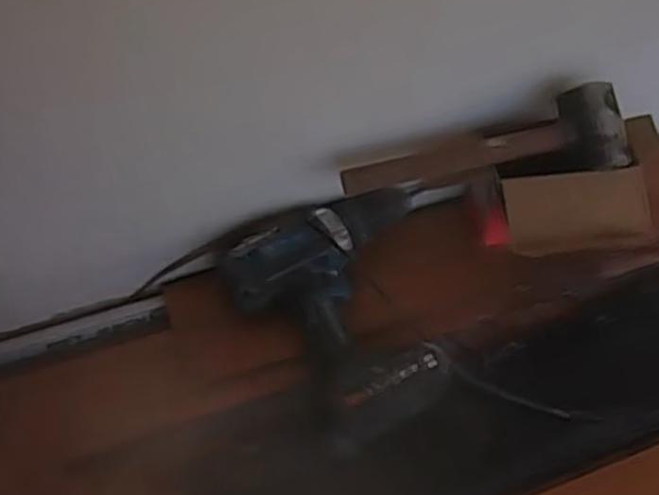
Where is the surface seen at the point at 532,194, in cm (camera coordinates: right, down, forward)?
(17.9, -4.7, 66.1)

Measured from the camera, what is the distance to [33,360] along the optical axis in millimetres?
668

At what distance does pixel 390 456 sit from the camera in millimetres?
627

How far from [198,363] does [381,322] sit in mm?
166

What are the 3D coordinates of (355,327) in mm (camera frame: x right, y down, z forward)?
(23, 71, 668)

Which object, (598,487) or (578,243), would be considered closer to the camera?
(598,487)

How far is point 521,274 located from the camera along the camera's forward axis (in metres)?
0.712

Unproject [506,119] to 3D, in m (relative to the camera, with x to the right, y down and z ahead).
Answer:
(0.164, -0.118, 0.696)

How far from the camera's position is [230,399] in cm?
65.2

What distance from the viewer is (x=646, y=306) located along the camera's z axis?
0.712 metres

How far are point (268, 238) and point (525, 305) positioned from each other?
25.0 centimetres

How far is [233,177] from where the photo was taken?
2.205 feet

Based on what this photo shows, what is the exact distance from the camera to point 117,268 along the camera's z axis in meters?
0.694

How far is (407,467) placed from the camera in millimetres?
623

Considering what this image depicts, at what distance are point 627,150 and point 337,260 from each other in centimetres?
28.1

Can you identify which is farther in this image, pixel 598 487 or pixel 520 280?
pixel 520 280

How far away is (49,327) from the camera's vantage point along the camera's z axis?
0.685 meters

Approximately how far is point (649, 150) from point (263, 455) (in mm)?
471

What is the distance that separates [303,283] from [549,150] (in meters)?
0.252

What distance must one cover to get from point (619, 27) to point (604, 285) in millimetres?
256
